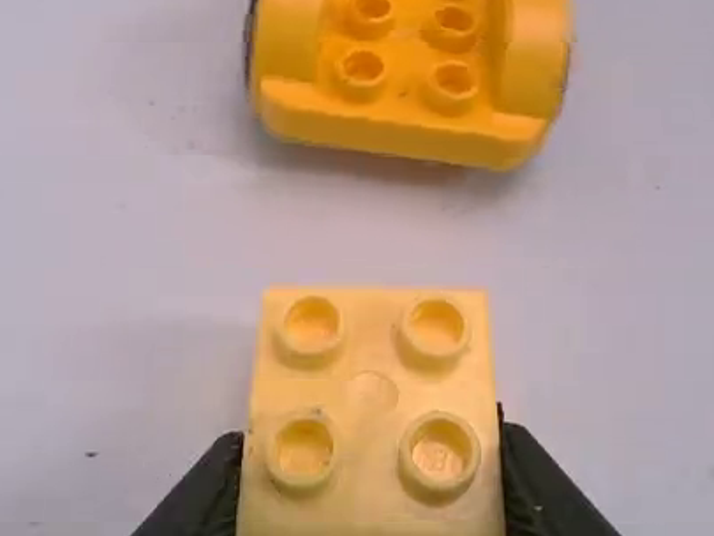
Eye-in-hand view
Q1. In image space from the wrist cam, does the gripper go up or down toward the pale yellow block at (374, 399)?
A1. up

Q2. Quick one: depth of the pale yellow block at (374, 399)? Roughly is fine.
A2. 4 inches

